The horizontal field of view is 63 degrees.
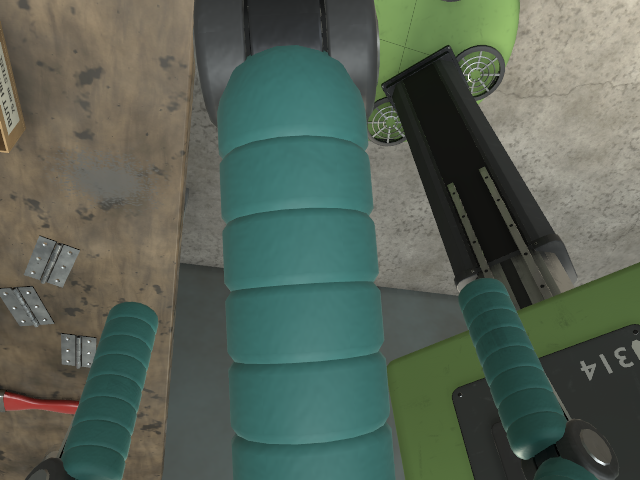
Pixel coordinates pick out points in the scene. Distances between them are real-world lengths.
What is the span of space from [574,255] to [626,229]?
0.197 m

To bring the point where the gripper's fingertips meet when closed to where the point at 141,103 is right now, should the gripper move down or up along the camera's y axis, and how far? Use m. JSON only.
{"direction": "up", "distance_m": 0.130}

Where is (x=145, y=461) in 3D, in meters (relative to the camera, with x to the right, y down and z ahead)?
(-0.334, 0.424, 1.002)

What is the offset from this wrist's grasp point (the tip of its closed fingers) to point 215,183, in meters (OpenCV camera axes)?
(-0.330, -0.177, 1.537)

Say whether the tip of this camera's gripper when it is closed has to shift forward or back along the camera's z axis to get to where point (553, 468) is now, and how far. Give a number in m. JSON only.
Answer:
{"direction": "back", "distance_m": 0.023}

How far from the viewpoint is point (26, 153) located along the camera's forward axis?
0.542m

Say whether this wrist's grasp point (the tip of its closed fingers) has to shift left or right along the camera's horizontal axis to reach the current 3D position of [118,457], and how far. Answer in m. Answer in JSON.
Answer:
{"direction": "left", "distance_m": 0.041}

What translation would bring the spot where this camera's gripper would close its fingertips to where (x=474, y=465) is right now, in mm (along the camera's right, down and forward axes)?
(121, 174, 262)

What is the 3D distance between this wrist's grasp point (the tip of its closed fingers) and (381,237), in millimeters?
1752

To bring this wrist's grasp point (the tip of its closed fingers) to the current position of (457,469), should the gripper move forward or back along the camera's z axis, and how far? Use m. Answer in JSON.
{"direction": "forward", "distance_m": 0.268}

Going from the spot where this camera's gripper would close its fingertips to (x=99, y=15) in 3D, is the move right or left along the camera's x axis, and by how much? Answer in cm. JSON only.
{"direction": "left", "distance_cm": 18.8}

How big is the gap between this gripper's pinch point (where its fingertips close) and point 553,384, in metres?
0.344

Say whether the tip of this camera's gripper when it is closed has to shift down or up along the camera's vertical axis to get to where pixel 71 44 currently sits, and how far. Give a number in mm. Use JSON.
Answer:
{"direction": "up", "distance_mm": 172}

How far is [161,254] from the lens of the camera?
25.49 inches

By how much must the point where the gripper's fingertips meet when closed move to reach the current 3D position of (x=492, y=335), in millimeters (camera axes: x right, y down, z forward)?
(48, 28, 2)

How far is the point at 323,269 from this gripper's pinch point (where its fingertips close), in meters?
0.092

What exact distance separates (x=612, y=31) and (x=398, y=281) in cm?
106.8

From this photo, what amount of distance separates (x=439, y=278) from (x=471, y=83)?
3.141ft

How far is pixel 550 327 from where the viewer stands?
0.432 metres

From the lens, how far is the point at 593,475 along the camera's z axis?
0.356 ft
